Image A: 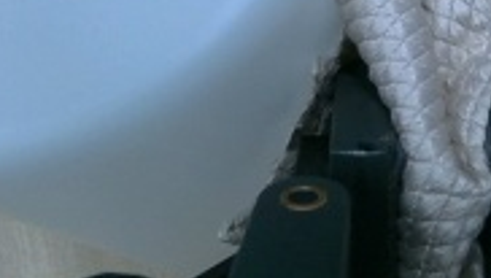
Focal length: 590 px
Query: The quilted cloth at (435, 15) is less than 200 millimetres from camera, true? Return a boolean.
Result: true
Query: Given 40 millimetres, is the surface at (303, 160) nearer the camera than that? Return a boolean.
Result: false
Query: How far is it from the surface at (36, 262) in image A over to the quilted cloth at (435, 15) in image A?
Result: approximately 160 millimetres
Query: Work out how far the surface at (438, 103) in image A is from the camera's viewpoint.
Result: approximately 82 millimetres
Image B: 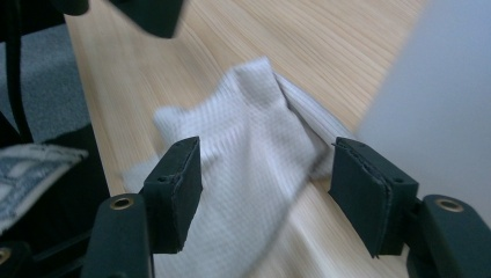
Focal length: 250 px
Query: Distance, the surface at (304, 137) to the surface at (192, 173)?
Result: approximately 93 millimetres
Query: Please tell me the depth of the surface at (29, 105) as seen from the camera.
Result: approximately 1127 millimetres
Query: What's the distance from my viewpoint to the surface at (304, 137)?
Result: approximately 158 millimetres
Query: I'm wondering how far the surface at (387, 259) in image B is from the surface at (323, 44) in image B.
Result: approximately 190 millimetres
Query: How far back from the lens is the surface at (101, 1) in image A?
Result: approximately 79 millimetres
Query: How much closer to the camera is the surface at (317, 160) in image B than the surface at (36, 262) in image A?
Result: 49 millimetres
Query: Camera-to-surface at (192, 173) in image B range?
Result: approximately 83 millimetres
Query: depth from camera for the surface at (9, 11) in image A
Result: approximately 82 millimetres
